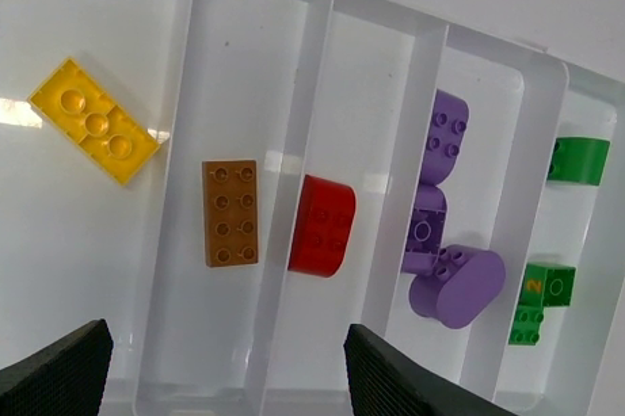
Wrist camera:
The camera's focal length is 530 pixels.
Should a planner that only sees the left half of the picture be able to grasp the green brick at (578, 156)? No
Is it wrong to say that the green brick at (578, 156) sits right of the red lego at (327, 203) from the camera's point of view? No
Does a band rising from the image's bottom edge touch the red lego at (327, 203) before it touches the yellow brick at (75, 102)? Yes
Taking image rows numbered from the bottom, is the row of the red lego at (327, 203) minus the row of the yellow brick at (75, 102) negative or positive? Negative
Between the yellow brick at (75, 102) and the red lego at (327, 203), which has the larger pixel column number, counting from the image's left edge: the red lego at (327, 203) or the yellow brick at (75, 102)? The red lego
